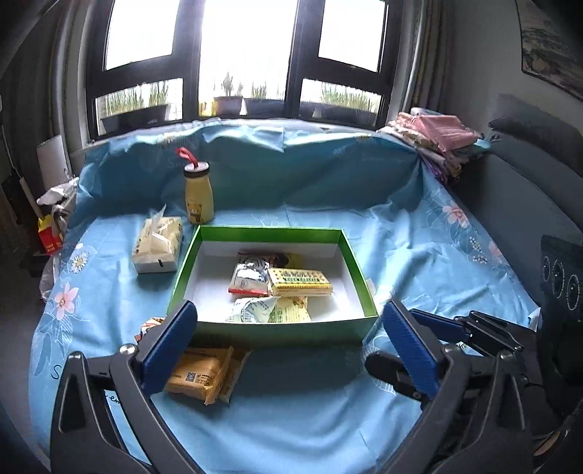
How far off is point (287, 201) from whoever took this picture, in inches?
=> 23.5
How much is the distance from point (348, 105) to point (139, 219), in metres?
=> 1.409
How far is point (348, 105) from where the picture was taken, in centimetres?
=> 129.0
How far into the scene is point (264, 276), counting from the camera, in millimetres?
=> 369
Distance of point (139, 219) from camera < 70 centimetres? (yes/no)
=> yes
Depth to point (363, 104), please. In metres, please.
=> 1.302
